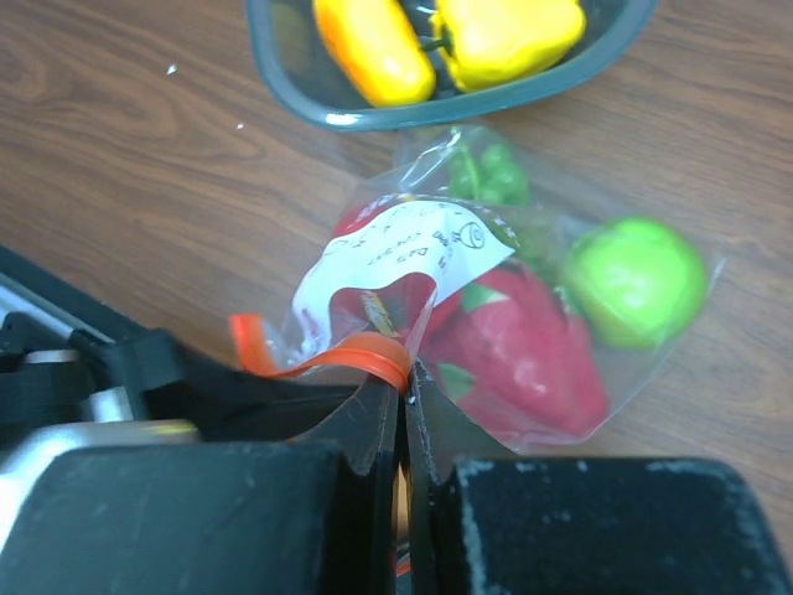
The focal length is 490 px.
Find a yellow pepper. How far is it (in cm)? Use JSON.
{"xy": [497, 42], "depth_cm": 29.1}
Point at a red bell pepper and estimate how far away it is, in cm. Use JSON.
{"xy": [511, 358], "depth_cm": 24.6}
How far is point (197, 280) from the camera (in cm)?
41.7
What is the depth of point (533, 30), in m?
0.29
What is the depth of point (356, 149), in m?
0.38
